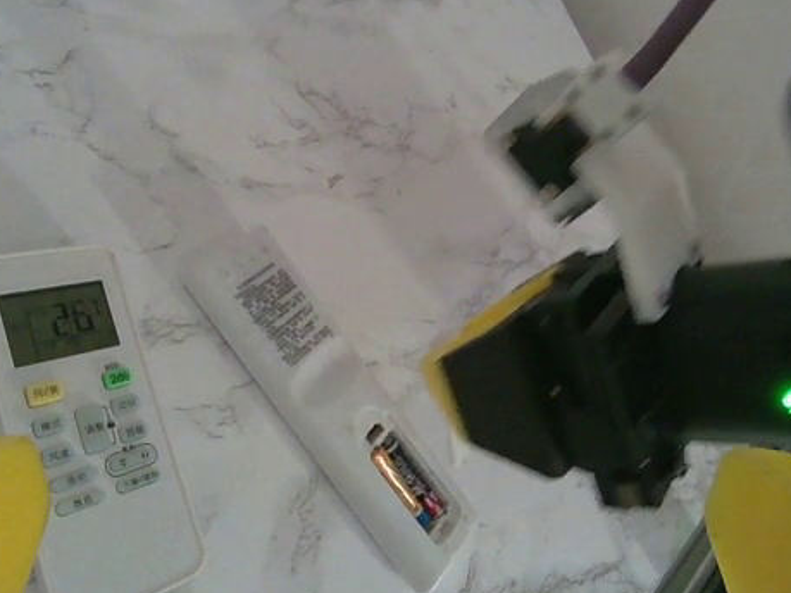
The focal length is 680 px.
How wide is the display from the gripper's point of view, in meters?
0.036 m
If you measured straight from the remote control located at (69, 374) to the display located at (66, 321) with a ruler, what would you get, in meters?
0.020 m
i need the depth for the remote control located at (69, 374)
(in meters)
0.240 m
